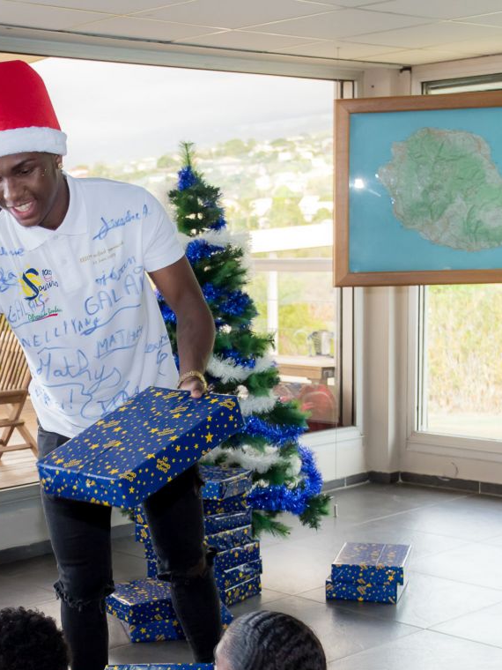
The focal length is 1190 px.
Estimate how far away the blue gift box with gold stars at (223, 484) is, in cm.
523.4
